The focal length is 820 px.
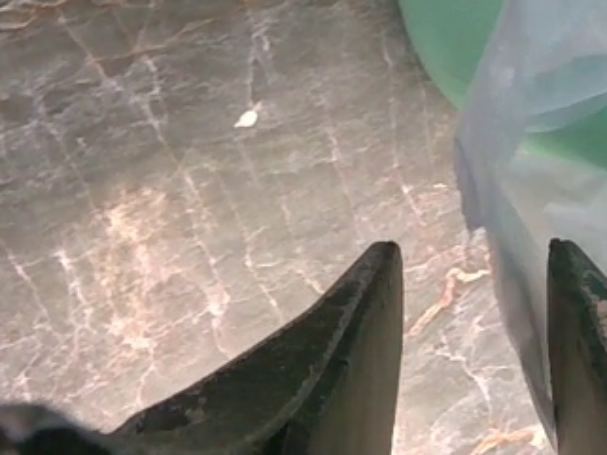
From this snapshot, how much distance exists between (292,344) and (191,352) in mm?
98

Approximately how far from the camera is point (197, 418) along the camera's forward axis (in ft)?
0.26

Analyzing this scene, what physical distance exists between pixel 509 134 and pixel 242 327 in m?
0.08

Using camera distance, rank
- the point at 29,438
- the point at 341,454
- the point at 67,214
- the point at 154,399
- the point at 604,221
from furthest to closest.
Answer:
the point at 154,399 → the point at 67,214 → the point at 604,221 → the point at 341,454 → the point at 29,438

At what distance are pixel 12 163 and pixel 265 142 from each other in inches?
1.96

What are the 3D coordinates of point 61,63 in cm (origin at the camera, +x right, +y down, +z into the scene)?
(-4.3, -3.0, 15.8)

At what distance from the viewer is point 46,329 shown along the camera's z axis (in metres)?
0.18

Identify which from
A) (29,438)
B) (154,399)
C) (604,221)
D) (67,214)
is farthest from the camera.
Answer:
(154,399)

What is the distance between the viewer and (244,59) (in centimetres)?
17.5

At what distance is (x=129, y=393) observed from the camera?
0.626ft

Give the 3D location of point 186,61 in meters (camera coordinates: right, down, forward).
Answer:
(-0.022, -0.033, 0.169)

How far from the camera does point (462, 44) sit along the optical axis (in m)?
0.17

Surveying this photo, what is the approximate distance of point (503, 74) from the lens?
0.15 m

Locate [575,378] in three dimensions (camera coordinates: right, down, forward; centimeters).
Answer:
(3.4, 1.9, 9.9)

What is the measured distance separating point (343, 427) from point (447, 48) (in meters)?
0.11

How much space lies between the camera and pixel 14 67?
0.15m

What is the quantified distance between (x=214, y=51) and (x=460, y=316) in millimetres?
108

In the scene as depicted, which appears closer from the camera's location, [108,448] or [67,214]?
[108,448]

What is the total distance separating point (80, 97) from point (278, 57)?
4.1 centimetres

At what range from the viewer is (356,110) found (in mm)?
192

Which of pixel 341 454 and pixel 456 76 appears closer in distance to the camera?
pixel 341 454

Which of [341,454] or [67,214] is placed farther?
[67,214]

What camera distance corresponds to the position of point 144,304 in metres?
0.18
